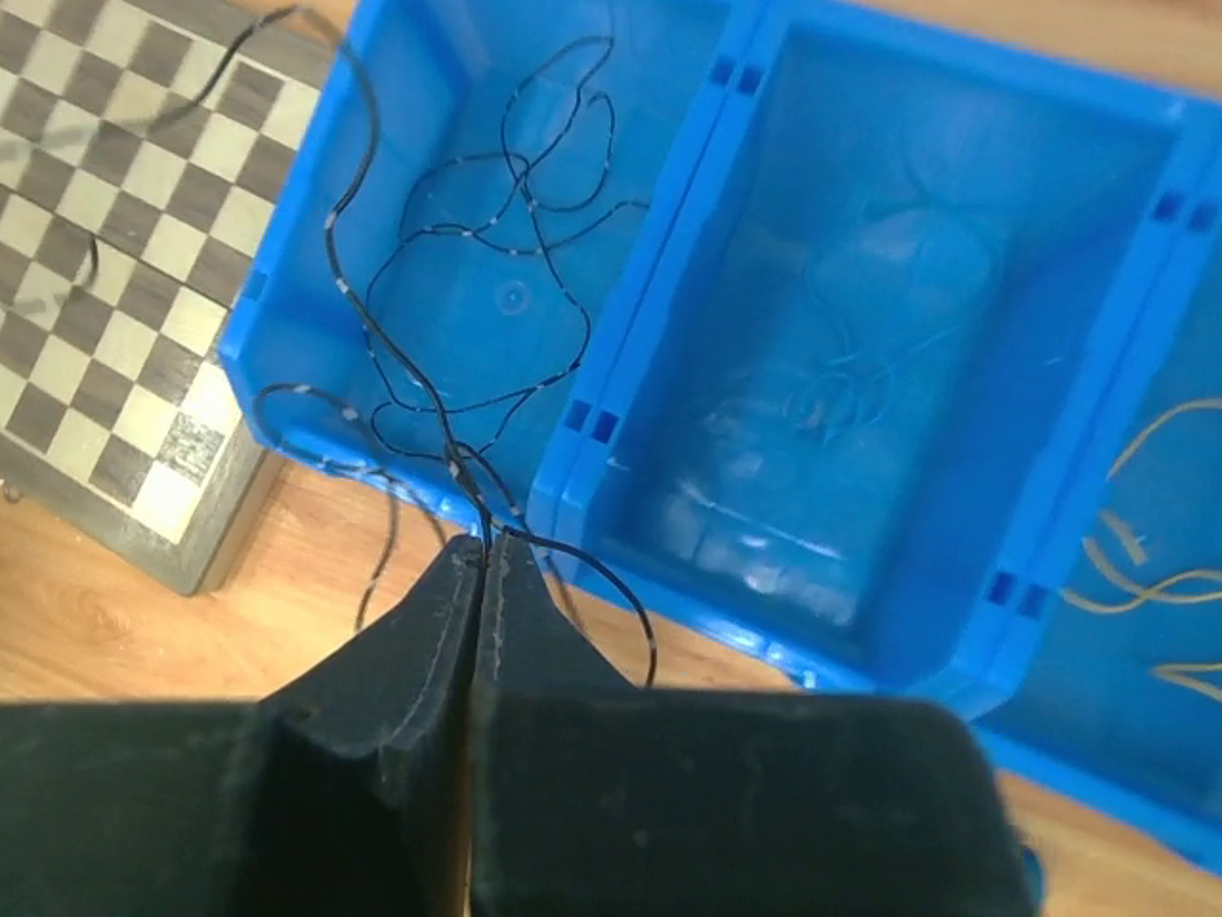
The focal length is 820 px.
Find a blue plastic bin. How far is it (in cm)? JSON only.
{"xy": [848, 390], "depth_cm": 38.4}
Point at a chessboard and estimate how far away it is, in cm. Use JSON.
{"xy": [50, 363], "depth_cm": 44.6}
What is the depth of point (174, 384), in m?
0.43
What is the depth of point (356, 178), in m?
0.36
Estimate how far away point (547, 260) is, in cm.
41.1
